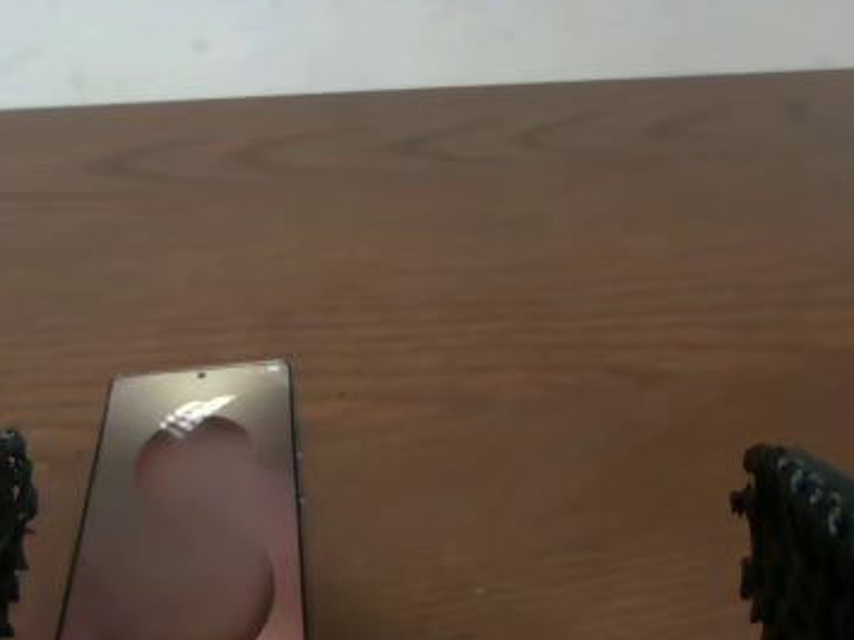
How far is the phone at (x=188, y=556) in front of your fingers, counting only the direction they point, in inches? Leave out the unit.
4.6

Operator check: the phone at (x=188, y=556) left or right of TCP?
left

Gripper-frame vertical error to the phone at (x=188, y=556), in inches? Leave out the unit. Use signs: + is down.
6.0

